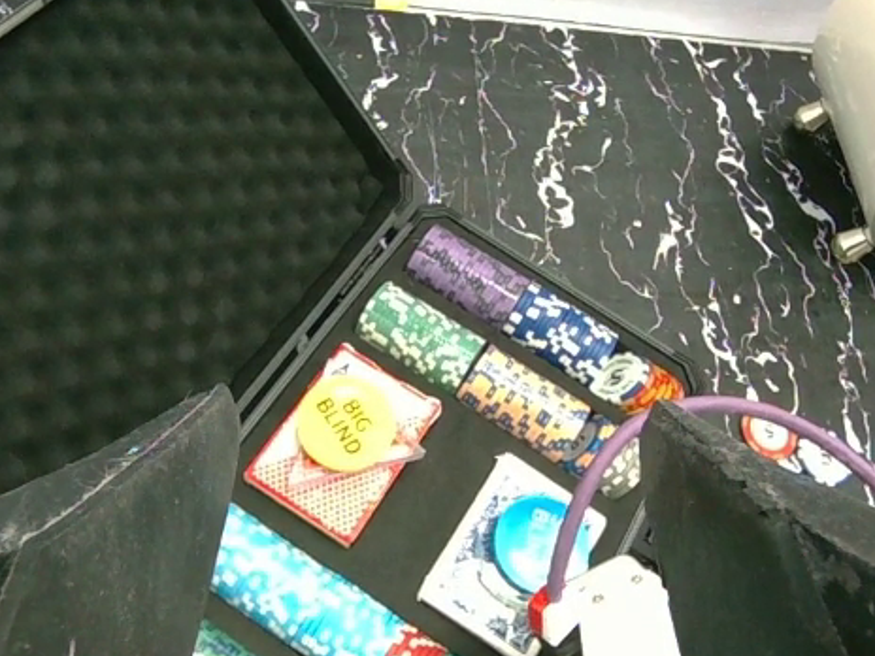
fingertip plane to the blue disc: 0.10 m
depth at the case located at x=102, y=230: 0.40 m
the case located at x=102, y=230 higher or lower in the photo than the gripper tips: higher
